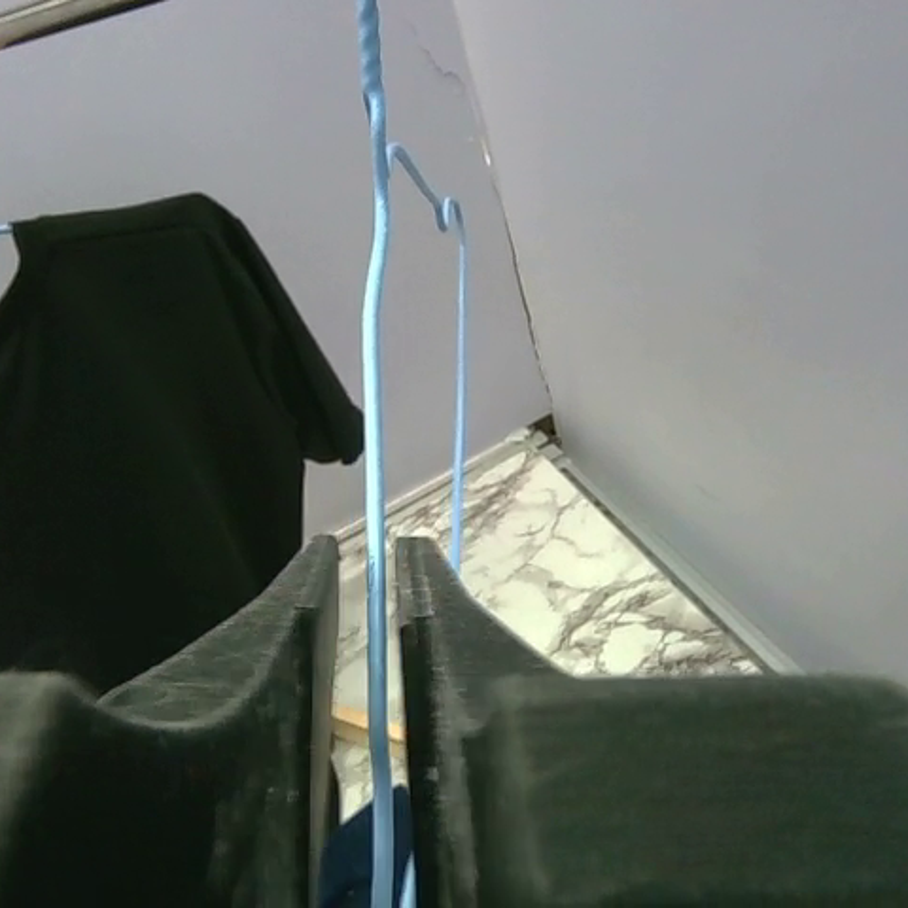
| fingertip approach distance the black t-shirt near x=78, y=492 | 196 millimetres |
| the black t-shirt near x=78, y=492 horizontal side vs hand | Left |
